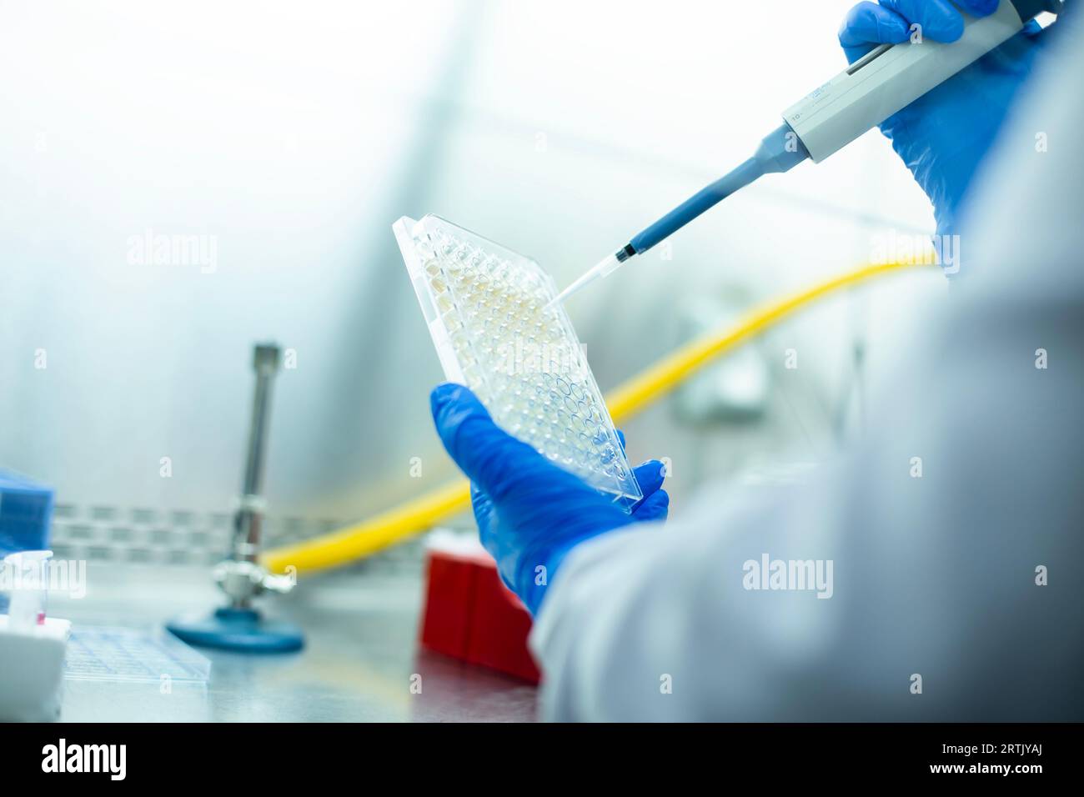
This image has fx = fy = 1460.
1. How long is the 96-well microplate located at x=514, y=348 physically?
roughly 14 centimetres
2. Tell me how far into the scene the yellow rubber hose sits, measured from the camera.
roughly 92 centimetres
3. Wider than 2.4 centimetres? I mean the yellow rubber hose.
no
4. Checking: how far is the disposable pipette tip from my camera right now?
roughly 61 centimetres
